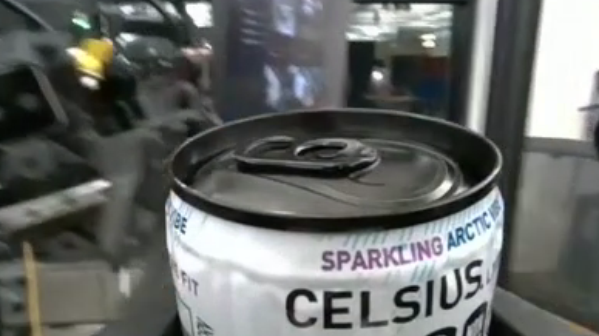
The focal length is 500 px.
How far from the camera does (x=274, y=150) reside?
94 mm

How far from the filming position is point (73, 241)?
0.862 feet

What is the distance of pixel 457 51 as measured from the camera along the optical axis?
356.3cm

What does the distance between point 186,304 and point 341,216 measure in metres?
0.031

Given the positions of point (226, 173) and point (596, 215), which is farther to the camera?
point (596, 215)

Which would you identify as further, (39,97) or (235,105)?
(235,105)

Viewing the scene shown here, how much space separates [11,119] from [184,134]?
0.087 m

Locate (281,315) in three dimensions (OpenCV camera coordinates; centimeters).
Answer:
(-0.3, 2.0, 6.7)

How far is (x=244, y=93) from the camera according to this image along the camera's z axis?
0.795 meters

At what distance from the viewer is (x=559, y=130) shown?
3424mm

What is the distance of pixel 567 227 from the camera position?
9.470ft

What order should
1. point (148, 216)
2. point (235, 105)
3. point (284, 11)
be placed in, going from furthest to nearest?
1. point (284, 11)
2. point (235, 105)
3. point (148, 216)

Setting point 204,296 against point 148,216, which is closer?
point 204,296

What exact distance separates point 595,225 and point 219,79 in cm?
265.3

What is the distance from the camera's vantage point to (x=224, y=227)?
0.226 feet

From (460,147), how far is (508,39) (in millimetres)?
445

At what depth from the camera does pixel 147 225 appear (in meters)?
0.239

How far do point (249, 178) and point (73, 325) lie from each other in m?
2.668

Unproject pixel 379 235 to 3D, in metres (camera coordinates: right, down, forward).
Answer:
(0.010, 0.009, 0.065)

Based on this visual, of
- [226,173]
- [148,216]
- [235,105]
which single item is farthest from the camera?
[235,105]

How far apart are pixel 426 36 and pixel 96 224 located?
3.610m

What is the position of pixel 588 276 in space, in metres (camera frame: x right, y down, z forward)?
(1.551, 0.590, 2.740)

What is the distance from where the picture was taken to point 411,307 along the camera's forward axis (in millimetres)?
68
